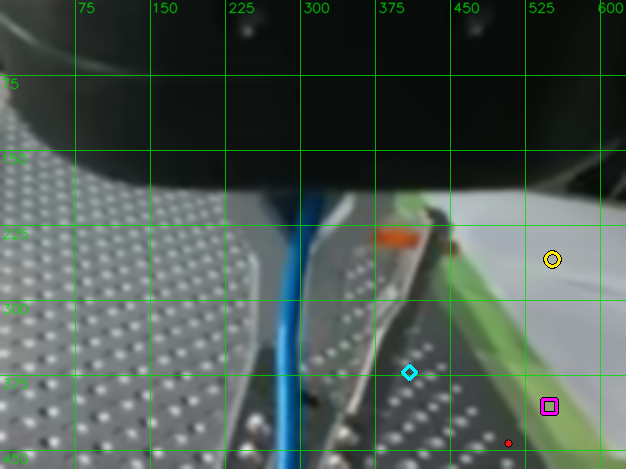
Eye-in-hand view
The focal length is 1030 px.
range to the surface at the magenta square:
0.525 meters
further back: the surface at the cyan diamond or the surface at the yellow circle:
the surface at the yellow circle
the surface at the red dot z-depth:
0.478 meters
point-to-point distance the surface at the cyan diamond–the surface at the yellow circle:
0.277 meters
